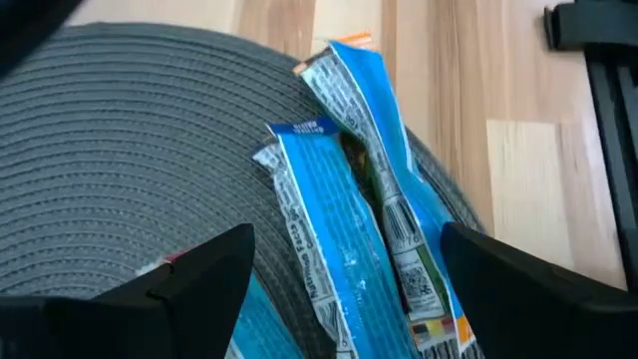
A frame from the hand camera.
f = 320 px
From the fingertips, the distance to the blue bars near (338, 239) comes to 5 millimeters.
